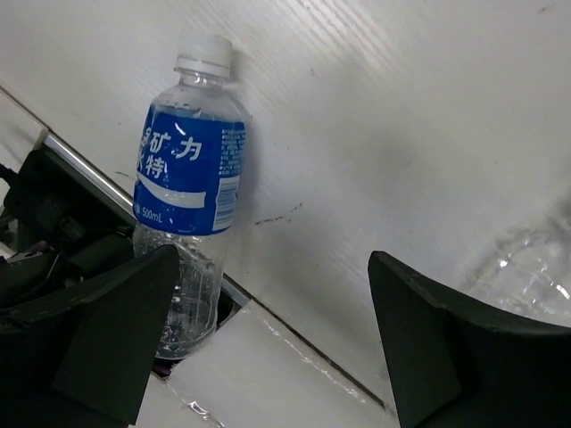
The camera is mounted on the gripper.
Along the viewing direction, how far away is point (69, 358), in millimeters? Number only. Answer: 77
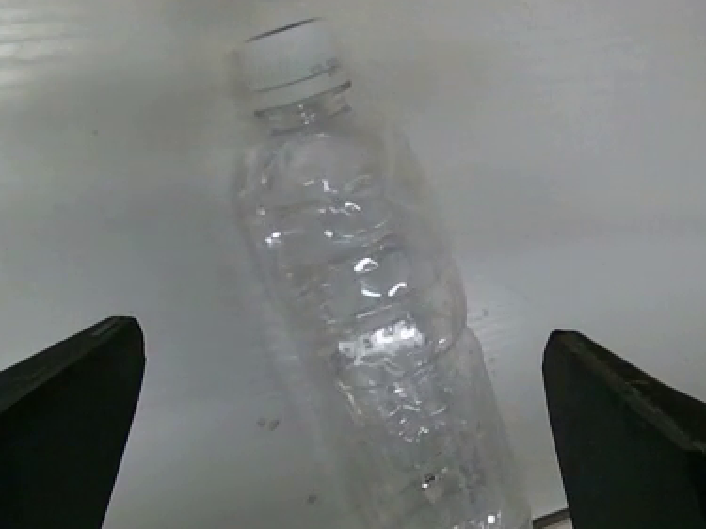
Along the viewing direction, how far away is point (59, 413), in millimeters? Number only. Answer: 112
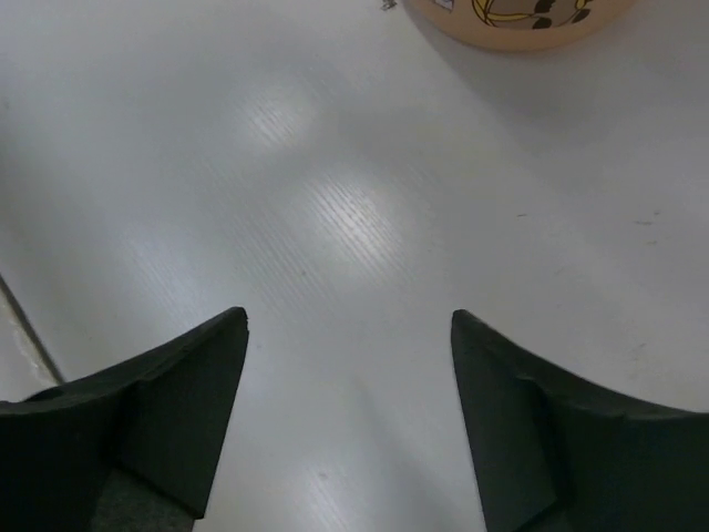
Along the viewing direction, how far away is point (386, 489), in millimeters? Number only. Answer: 292
